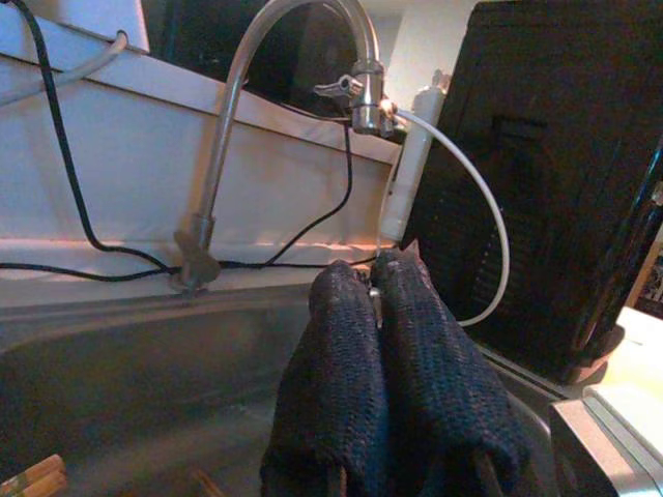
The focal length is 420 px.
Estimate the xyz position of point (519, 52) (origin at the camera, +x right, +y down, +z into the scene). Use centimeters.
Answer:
(23.8, -25.4, 53.1)

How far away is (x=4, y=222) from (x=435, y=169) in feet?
1.712

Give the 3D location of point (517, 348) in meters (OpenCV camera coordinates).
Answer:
(0.243, 0.130, 0.550)

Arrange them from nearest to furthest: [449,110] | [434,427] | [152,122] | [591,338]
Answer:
[434,427] → [152,122] → [591,338] → [449,110]

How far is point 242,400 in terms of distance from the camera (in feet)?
1.797

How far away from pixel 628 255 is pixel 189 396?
1.772 feet

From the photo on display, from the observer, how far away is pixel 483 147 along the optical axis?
56.6cm

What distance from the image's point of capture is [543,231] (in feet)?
1.699

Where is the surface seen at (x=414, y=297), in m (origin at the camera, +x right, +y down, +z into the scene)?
(0.015, 0.009, 0.076)

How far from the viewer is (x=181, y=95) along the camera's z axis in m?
0.437

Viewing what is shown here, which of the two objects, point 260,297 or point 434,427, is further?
point 260,297

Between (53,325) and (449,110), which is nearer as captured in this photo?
(53,325)

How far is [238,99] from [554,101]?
374 mm

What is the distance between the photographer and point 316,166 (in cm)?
64.8

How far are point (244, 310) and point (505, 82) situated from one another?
0.444 m

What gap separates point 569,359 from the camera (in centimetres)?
51.6

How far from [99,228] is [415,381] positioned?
18.48 inches

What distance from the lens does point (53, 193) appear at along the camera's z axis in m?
0.401

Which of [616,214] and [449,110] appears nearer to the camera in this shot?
[616,214]

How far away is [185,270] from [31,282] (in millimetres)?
144

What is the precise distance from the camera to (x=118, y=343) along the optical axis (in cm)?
39.9

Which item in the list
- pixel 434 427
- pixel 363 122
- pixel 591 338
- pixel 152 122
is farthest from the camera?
pixel 591 338

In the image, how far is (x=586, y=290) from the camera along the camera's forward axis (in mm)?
493
